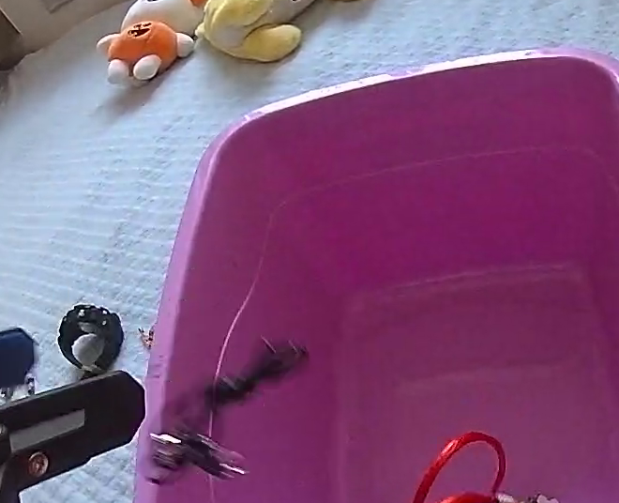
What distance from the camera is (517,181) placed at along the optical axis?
354 millimetres

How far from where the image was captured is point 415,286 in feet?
1.45

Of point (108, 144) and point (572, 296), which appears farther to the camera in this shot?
point (108, 144)

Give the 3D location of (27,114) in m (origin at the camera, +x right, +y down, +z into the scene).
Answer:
(-0.553, -0.295, 1.016)

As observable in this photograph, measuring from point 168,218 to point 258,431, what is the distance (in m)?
0.36

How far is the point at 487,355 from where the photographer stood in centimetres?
39.1

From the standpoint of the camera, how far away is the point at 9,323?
0.66 m

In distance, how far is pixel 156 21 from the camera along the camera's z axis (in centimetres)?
81.4

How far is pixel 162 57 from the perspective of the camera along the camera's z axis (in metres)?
0.81

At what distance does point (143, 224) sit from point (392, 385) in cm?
36.4

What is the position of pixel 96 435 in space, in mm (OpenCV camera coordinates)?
(-51, 39, 124)

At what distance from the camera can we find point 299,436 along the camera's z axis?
1.173ft

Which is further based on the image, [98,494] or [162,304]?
[98,494]

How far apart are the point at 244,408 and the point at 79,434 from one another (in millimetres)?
197

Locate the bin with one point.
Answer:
(187, 343)

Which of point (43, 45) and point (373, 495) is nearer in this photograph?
point (373, 495)

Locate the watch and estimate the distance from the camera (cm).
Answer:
(90, 336), 58.1 cm

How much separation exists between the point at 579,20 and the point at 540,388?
0.45m

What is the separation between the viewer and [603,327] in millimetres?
363
